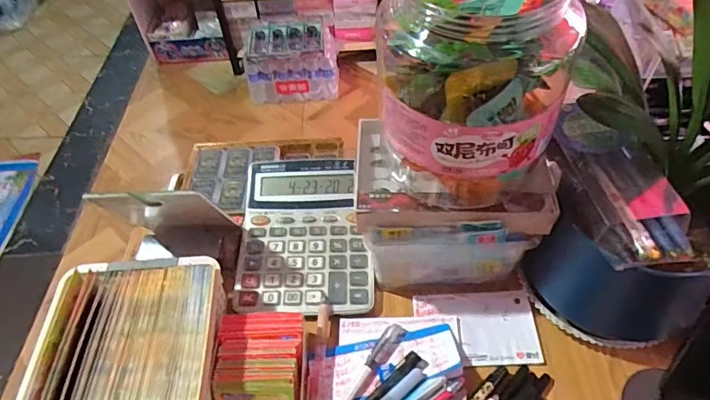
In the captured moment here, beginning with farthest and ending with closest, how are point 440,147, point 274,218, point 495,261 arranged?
1. point 274,218
2. point 495,261
3. point 440,147

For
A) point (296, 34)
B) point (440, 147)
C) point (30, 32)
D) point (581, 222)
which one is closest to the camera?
point (440, 147)

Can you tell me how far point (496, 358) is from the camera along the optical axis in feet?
1.623

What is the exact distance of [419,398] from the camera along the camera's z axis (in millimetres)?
456

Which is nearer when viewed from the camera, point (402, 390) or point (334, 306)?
point (402, 390)

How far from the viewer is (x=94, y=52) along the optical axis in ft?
6.472

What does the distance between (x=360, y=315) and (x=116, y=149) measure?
4.906ft

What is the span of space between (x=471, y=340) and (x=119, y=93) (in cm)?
177.2

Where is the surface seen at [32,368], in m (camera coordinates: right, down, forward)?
(-0.284, 0.148, 0.428)

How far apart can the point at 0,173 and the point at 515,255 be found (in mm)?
1785

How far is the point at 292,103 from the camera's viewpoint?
1.883 metres

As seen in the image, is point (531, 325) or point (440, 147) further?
point (531, 325)

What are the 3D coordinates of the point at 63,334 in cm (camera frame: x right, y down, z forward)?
(-26.3, 12.1, 43.8)

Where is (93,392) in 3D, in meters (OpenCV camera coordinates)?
(-0.224, 0.165, 0.415)

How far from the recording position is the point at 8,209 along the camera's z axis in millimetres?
1639

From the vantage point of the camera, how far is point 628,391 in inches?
18.38

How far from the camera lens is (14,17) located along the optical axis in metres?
2.076

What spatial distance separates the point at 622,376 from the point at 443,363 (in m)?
0.176

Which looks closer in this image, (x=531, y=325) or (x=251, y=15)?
(x=531, y=325)

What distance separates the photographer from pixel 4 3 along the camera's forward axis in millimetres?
2035

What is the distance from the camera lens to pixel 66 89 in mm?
1883

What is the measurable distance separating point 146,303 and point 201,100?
1.559 metres

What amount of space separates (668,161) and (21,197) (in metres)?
1.821
